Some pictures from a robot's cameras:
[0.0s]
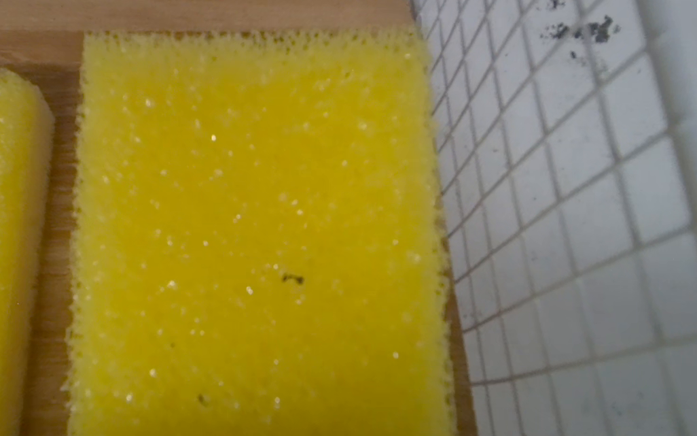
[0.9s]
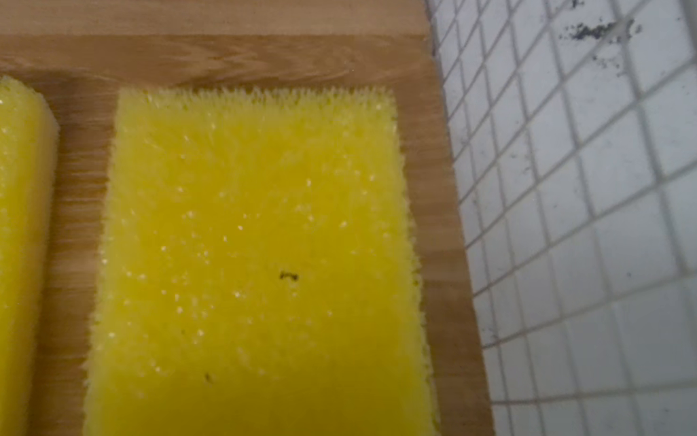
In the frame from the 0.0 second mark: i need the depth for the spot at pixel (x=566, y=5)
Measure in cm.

9.6 cm

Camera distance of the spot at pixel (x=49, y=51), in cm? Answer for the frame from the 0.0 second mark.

13.4 cm

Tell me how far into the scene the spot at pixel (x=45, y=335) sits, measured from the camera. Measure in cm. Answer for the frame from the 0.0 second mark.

10.1 cm

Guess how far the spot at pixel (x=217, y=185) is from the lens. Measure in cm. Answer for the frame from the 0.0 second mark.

8.1 cm

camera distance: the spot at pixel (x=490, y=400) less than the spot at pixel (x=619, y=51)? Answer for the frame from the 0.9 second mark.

no

